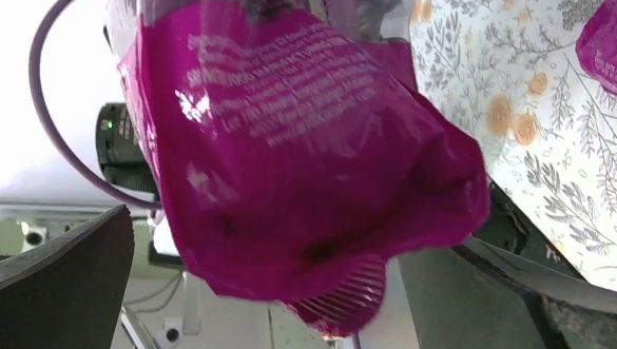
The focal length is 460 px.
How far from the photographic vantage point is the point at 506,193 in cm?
43.3

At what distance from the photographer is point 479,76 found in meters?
0.481

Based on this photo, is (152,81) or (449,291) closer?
(152,81)

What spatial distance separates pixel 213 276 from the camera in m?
0.081

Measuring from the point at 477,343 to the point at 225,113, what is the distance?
0.225 feet

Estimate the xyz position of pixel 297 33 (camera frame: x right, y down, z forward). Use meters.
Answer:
(-0.002, -0.028, 0.091)

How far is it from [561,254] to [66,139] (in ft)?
2.175

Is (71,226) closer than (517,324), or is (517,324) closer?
(517,324)

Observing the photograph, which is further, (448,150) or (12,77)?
(12,77)

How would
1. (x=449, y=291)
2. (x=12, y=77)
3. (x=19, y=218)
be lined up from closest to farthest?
(x=449, y=291) < (x=12, y=77) < (x=19, y=218)

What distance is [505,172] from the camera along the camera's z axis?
43.4cm

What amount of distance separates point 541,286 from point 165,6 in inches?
3.33

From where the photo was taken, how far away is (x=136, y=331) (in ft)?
2.138

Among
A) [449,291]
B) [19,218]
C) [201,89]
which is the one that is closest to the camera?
[201,89]

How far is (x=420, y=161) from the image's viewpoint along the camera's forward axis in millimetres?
95

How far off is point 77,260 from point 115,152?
21.7 cm

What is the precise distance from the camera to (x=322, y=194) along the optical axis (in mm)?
87

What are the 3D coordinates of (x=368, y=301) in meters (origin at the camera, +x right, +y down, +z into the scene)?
(0.011, 0.023, 0.085)

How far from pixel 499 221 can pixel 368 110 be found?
0.379 metres

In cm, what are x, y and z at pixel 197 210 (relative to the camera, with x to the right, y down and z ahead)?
(-2.0, 0.6, 7.9)

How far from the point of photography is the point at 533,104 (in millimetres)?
402

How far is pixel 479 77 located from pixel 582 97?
0.140 m

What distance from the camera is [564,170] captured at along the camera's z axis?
1.199 ft
